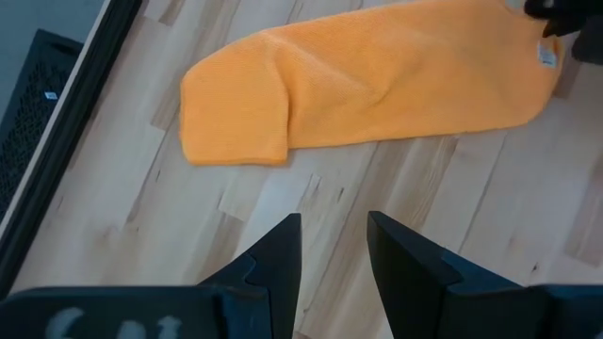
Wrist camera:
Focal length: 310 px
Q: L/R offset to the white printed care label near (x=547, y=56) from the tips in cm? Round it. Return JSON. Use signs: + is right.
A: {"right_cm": 25}
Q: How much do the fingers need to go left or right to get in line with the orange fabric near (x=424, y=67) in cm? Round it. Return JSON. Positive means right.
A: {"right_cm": 12}
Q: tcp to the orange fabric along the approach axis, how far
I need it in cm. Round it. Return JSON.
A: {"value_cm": 25}
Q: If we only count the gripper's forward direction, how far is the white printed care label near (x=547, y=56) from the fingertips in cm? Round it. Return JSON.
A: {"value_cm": 25}
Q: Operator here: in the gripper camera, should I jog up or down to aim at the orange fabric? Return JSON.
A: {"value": "up"}
